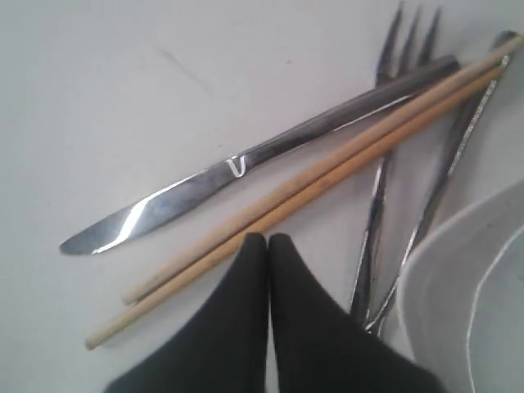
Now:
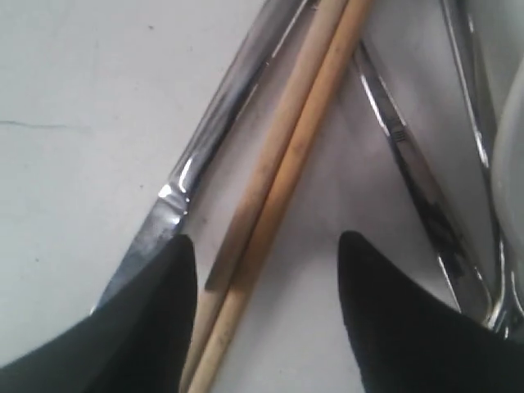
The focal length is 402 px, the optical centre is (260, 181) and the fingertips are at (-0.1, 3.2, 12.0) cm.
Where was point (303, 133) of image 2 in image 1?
[330, 178]
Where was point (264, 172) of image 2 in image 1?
[297, 184]
